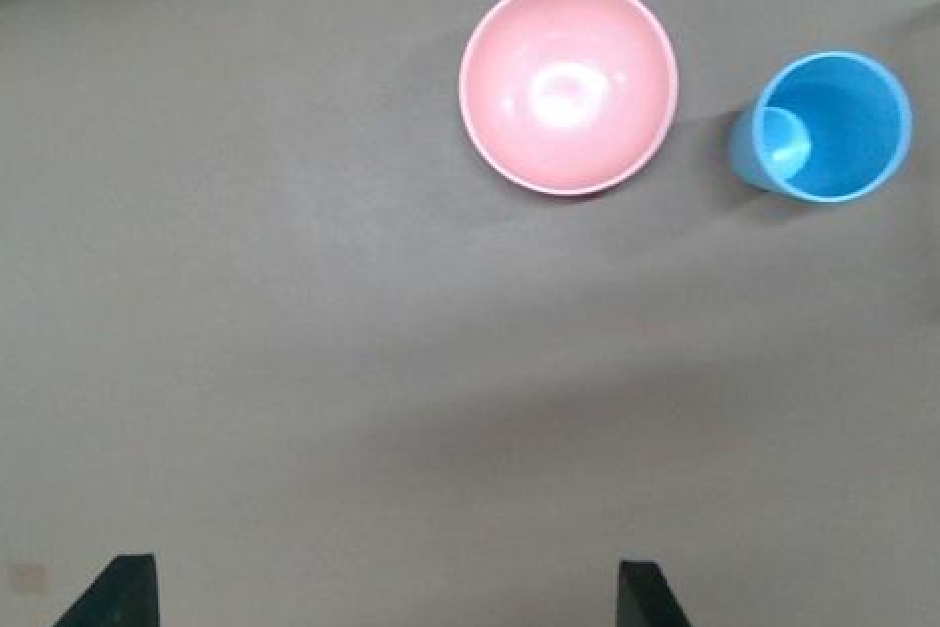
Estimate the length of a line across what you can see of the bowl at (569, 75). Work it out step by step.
Actual size ≈ 13.7 cm
Edges: (459, 85), (676, 85)
Size in pixels = 676 − 459 = 217 px
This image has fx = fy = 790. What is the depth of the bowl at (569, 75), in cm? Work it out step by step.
Distance from the camera = focal length × actual size ÷ size in pixels = 790 × 13.7 ÷ 217 = 49.9 cm
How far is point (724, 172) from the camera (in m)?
0.541
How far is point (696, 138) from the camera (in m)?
0.541
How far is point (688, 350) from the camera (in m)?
0.553
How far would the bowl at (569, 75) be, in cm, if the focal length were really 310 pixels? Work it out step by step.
Distance from the camera = focal length × actual size ÷ size in pixels = 310 × 13.7 ÷ 217 = 19.6 cm
